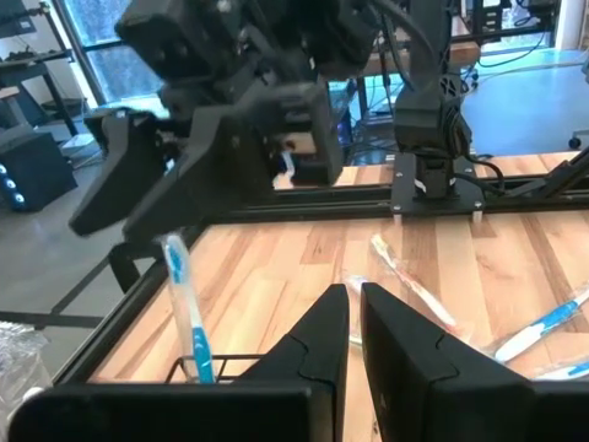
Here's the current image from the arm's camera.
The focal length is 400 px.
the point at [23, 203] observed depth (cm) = 315
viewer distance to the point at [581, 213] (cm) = 49
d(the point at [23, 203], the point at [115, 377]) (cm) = 332
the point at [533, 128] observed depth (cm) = 270
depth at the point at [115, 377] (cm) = 42
